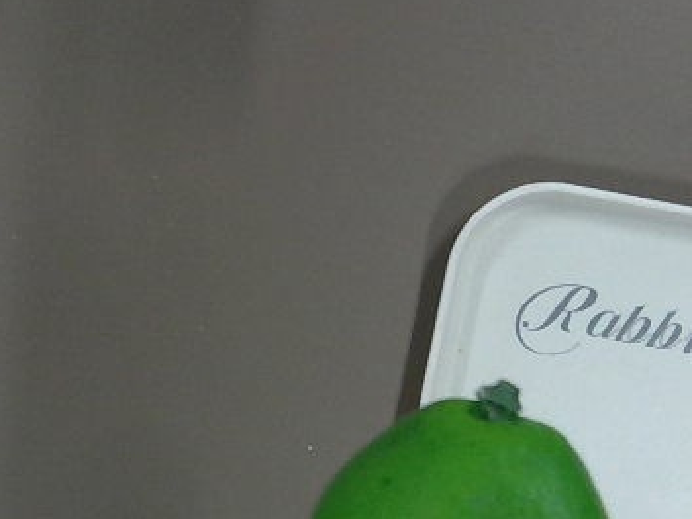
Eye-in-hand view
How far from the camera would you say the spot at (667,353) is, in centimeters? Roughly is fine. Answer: 33 centimeters.
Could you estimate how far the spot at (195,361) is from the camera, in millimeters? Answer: 337 millimeters.
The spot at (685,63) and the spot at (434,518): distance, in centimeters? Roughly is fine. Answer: 23 centimeters.
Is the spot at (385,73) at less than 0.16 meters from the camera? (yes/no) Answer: No.
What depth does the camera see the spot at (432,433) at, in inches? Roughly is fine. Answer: 6 inches.
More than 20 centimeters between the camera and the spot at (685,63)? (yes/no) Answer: Yes.
